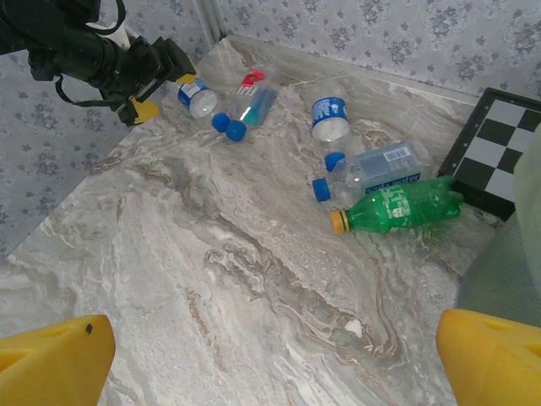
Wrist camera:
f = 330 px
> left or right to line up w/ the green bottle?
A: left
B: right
B: right
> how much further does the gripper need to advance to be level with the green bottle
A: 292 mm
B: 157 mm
A: 292 mm
